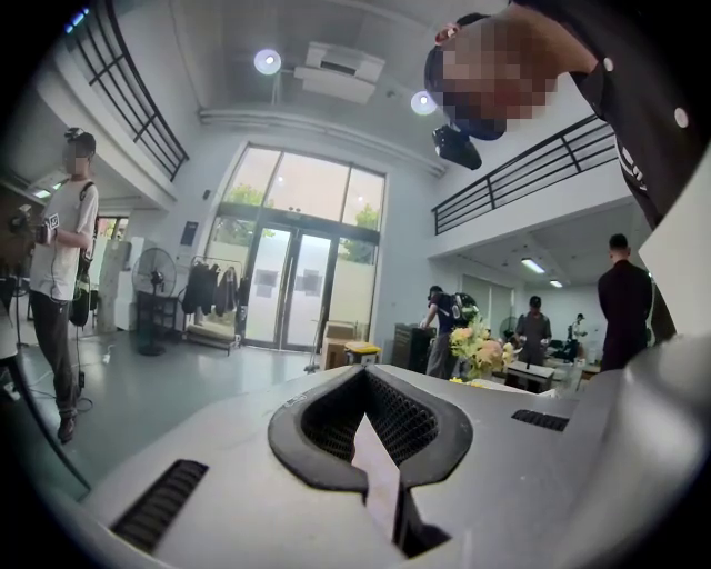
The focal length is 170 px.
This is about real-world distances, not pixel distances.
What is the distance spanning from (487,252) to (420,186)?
228.0 centimetres

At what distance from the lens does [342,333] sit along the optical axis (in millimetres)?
2755

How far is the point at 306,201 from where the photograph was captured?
3189 millimetres

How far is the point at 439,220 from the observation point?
11.817 feet

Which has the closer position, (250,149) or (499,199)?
(499,199)

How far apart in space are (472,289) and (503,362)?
4619 mm

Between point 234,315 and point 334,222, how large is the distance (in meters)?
2.536

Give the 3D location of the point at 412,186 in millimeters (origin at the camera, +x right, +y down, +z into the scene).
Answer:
(1299, -2394, 3704)

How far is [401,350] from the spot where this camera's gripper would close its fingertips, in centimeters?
281.3

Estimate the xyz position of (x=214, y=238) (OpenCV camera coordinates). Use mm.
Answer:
(-2792, -870, 2602)

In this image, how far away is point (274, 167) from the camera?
9.823 ft

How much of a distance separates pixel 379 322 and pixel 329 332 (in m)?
1.011

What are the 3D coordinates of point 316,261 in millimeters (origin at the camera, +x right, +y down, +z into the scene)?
(-843, -419, 3173)

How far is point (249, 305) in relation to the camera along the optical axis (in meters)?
2.736

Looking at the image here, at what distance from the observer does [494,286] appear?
177.63 inches

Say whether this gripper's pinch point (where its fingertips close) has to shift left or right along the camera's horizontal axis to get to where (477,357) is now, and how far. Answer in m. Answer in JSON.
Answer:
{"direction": "right", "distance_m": 0.340}

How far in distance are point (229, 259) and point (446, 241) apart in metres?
4.211

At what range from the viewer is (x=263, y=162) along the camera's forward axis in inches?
116.22

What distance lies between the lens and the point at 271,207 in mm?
2953

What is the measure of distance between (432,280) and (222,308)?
403.7 centimetres

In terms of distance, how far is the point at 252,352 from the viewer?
7.991 ft

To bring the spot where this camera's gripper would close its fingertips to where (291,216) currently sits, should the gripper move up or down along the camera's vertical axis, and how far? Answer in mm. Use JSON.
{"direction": "up", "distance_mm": 1362}

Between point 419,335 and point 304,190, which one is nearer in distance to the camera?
point 419,335

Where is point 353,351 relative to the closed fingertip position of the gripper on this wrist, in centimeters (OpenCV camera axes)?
(-8.3, 80.7, 191.6)

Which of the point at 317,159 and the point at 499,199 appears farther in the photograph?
the point at 317,159
